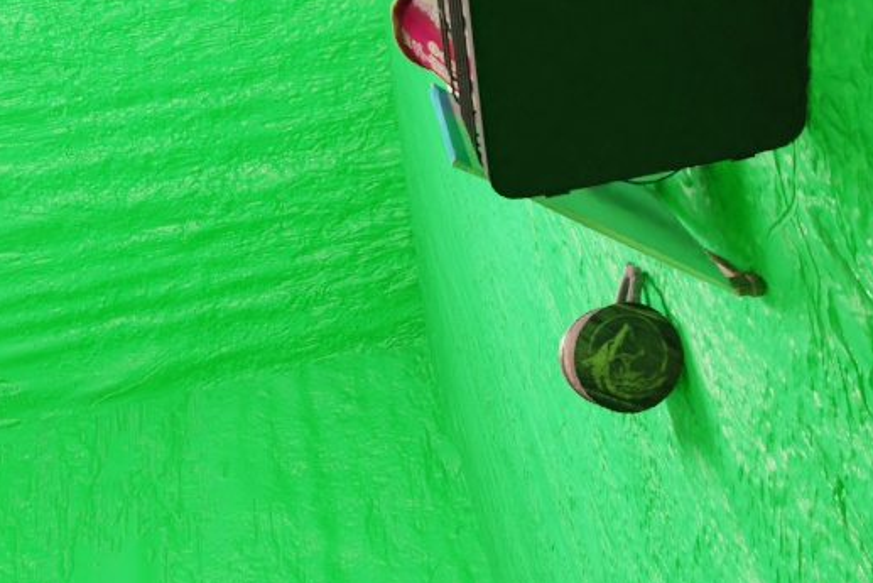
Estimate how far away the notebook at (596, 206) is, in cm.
97.8
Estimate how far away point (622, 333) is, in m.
1.129
